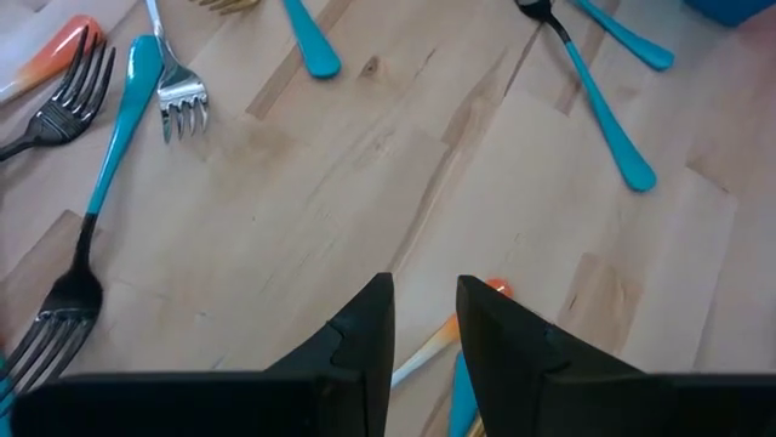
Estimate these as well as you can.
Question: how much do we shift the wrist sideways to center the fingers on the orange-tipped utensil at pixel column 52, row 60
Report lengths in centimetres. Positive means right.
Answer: -20.2

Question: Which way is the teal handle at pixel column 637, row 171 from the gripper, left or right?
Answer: right

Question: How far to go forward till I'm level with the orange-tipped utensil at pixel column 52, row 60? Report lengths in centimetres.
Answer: 14.0

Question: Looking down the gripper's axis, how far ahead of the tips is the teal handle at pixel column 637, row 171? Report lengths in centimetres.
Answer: 15.6

